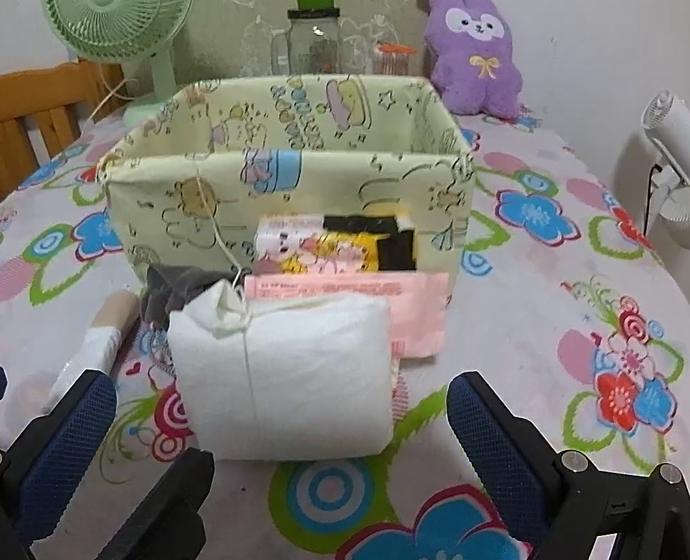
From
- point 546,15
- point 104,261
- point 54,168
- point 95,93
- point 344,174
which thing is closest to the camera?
point 344,174

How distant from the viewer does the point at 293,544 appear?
13.8cm

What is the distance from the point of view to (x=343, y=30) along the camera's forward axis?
565mm

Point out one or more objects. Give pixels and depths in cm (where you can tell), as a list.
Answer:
- pink pack (418, 316): 17.9 cm
- glass jar (317, 37)
- white folded cloth (291, 375): 14.6 cm
- yellow cloth box (284, 167): 17.4 cm
- flowered tabletop (609, 271): 26.6 cm
- cartoon pack (323, 251): 17.4 cm

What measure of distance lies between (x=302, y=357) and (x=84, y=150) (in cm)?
49.7

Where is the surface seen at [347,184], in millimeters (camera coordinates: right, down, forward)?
(2, -44, 180)

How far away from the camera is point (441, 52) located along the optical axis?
496 millimetres

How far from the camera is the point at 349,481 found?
0.528ft

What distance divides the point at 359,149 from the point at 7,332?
309 millimetres

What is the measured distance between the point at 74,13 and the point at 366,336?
20.63 inches

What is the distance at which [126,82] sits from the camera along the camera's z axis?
0.602m

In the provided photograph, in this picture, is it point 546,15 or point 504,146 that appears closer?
point 504,146

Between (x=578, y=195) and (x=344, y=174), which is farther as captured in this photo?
(x=578, y=195)

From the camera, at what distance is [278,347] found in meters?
0.144

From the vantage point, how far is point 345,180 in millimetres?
179

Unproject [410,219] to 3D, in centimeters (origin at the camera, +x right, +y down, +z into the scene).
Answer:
(3.2, -2.9, 19.3)

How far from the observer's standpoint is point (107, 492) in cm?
14.4

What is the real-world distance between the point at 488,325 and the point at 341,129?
18.7 centimetres
